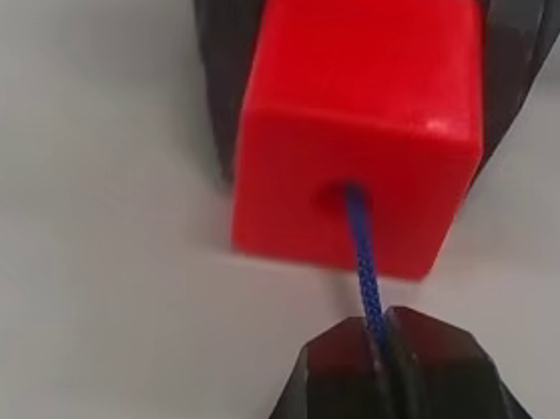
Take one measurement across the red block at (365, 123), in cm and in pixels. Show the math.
True size: about 2.8 cm
Edges: (244, 104), (482, 143)
Apparent size = sqrt((482 - 244)^2 + (143 - 104)^2) = 241 px
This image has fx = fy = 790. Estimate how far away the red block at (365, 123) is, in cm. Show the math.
Distance from the camera = focal length * true size / apparent size = 790 * 2.8 / 241 = 9.2 cm
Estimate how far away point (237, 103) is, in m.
0.112
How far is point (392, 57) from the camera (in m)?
0.098
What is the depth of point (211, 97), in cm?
11.2
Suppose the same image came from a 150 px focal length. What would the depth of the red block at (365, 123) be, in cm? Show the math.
Distance from the camera = focal length * true size / apparent size = 150 * 2.8 / 241 = 1.7 cm
